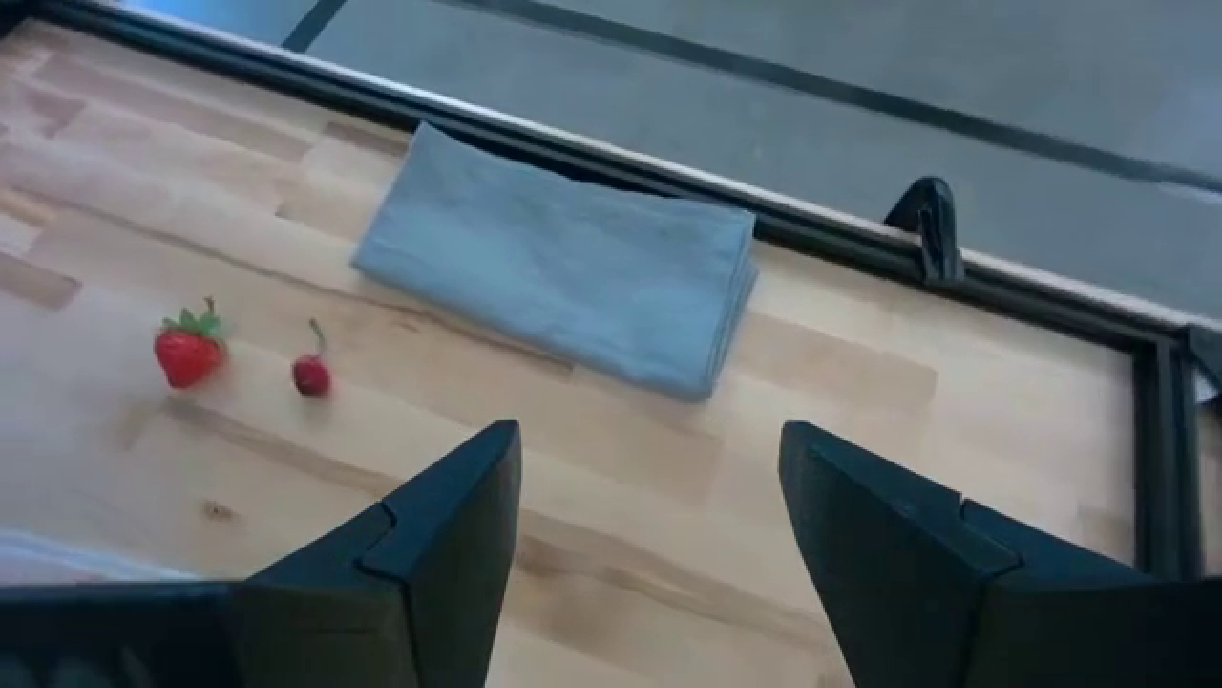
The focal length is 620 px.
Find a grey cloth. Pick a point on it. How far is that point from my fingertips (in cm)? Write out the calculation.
Where the fingertips would meet: at (667, 447), depth ≈ 10.9 cm
Grey cloth: at (558, 258), depth ≈ 40.7 cm
Forward = object depth - fingertip depth = 40.7 - 10.9 = 29.8 cm
Right of the fingertips ≈ -4.2 cm
Down from the fingertips ≈ -7.2 cm
Straight-line distance = sqrt(forward^2 + right^2 + down^2) = sqrt(29.8^2 + (-4.2)^2 + (-7.2)^2) = 30.9 cm
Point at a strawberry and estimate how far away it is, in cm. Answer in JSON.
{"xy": [184, 348], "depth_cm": 35.1}
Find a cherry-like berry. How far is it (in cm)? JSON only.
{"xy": [310, 375], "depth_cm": 35.7}
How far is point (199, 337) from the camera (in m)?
0.357
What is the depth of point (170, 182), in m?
0.434
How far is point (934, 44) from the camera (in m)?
1.759
